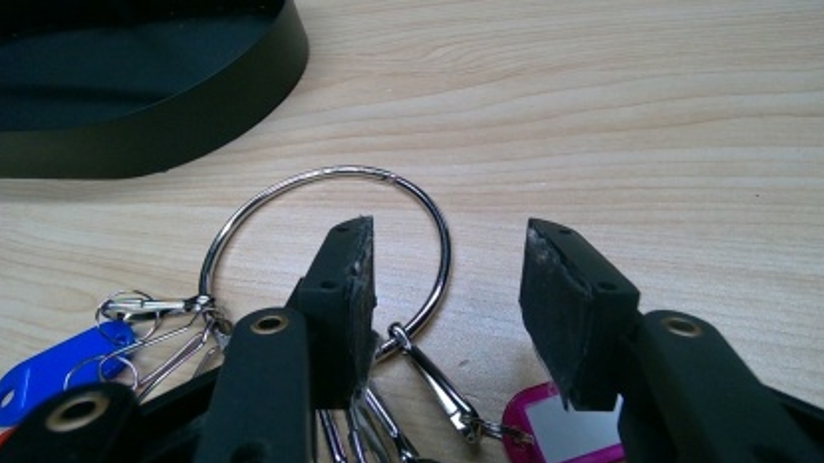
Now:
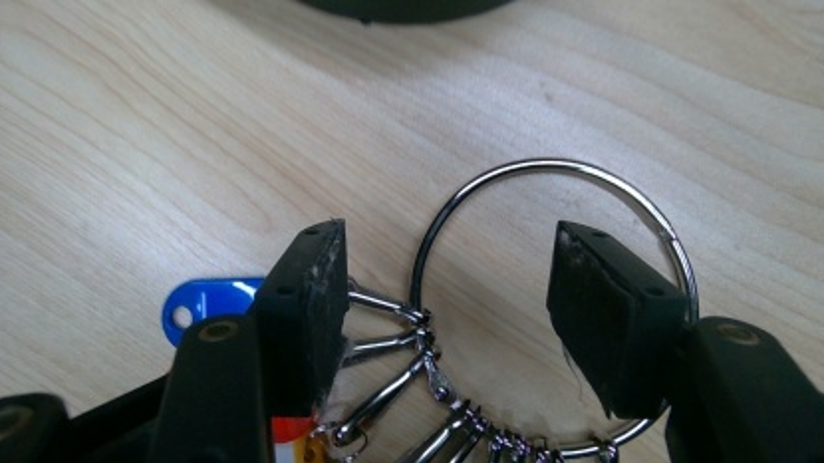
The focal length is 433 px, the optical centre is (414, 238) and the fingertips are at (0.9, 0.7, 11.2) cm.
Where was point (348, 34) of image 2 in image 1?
[154, 180]
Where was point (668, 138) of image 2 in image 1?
[375, 138]
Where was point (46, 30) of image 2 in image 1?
out of view
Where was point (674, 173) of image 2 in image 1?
[388, 152]
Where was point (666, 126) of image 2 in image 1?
[372, 134]
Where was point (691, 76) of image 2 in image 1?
[380, 108]
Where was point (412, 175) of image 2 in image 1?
[203, 229]
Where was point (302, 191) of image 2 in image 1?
[121, 271]
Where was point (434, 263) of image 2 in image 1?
[223, 272]
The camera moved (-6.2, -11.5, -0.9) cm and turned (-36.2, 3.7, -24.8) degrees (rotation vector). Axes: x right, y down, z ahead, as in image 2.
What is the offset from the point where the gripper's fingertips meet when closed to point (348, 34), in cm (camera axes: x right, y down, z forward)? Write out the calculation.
Match in image 1: (154, 180)
Lens distortion: small
With the camera's turn undone = (154, 180) rotated by (36.2, -3.7, 24.8) degrees = (121, -394)
Shift in y = -394 - 34 = -428 px
Pixels from centre = -394 - 238 = -632 px
Depth = (focal length · move down - pixels from centre · move ahead) / shift = (433 · (-11.5) - (-632) · (-0.9)) / (-428) = (-4979.5 - 568.8) / (-428) = -5548.3 / (-428) = 13.0 cm
Right of the camera = (x - centre x) · depth / focal length = (348 - 414) · 13.0 / 433 = -2.0 cm
Down from the camera = (y - centre y) · depth / focal length = (34 - 238) · 13.0 / 433 = -6.1 cm
Offset = (right, down, depth) - fingertips = (-2.0, -6.1, 13.0) - (0.9, 0.7, 11.2) = (-2.9, -6.8, 1.8) cm
Would the fingertips close on that exact spot? no
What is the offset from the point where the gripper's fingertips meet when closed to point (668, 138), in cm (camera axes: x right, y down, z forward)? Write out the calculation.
Match in image 1: (375, 138)
Lens distortion: small
With the camera's turn undone = (375, 138) rotated by (36.2, -3.7, 24.8) degrees = (469, -275)
Shift in y = -275 - 138 = -413 px
Pixels from centre = -275 - 238 = -513 px
Depth = (focal length · move down - pixels from centre · move ahead) / shift = (433 · (-11.5) - (-513) · (-0.9)) / (-413) = (-4979.5 - 461.7) / (-413) = -5441.2 / (-413) = 13.2 cm
Right of the camera = (x - centre x) · depth / focal length = (668 - 414) · 13.2 / 433 = 7.7 cm
Down from the camera = (y - centre y) · depth / focal length = (138 - 238) · 13.2 / 433 = -3.0 cm
Offset = (right, down, depth) - fingertips = (7.7, -3.0, 13.2) - (0.9, 0.7, 11.2) = (6.8, -3.7, 2.0) cm
Would the fingertips close on that exact spot? no
